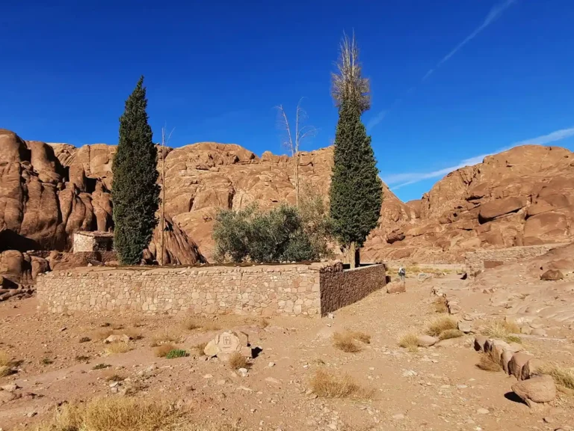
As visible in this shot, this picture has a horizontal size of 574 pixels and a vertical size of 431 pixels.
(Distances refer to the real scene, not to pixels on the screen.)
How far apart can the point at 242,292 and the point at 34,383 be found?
10316 mm

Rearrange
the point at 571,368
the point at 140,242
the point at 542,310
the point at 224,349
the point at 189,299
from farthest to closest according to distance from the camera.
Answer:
the point at 140,242 → the point at 189,299 → the point at 542,310 → the point at 224,349 → the point at 571,368

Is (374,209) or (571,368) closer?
(571,368)

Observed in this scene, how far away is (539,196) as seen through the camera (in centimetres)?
4671

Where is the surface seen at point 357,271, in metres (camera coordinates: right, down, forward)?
(4.25, 3.41, 23.55)

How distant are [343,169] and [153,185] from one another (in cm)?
1493

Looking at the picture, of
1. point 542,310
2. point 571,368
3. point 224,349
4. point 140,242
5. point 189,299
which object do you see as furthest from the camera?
point 140,242

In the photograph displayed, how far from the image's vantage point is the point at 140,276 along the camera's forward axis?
19.2 m

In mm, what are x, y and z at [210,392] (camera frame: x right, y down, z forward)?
(-1623, 3726, 7798)

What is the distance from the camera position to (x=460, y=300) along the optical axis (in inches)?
690

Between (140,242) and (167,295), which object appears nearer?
(167,295)

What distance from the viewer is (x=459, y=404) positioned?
7.43m

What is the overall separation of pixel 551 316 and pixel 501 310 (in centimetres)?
228

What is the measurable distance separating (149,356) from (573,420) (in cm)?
1008

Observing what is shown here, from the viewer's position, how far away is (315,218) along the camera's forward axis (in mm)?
32989

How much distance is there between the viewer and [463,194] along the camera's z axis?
66.5 metres

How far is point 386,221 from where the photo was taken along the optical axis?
7693 cm

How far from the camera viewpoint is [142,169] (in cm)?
2799

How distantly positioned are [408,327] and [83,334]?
43.1 feet

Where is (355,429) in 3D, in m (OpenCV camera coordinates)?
(1.12, 3.56, 6.42)

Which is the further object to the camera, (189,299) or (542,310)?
(189,299)

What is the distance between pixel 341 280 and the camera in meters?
20.5

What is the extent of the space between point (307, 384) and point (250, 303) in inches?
388
